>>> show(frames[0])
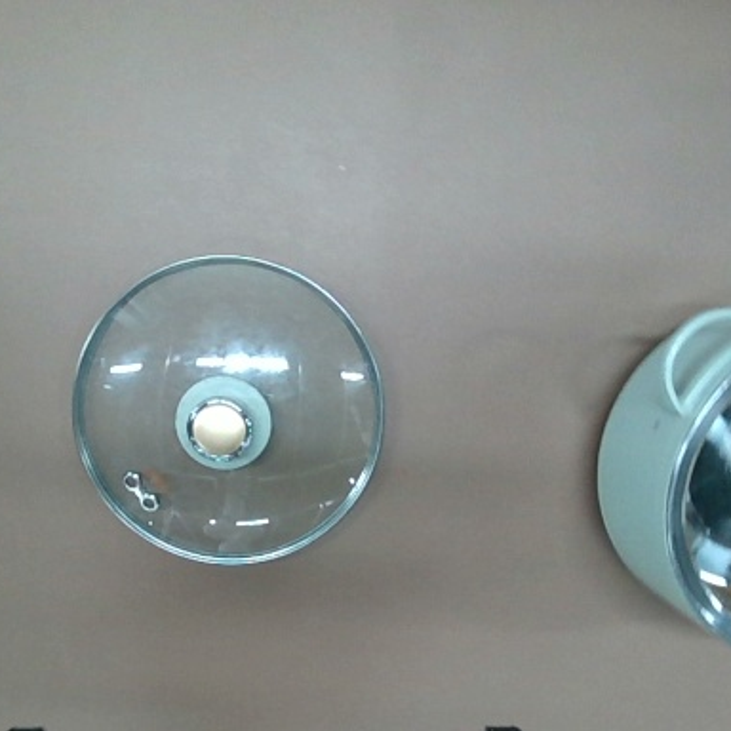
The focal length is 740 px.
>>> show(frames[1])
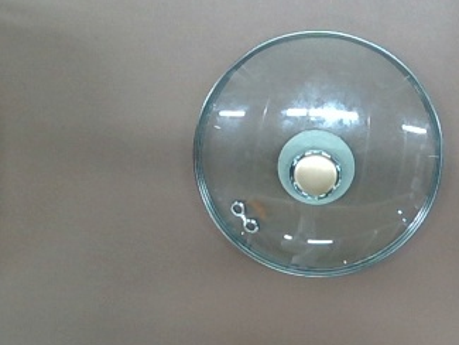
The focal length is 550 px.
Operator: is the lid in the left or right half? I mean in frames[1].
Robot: right
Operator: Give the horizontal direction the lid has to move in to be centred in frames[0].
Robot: right
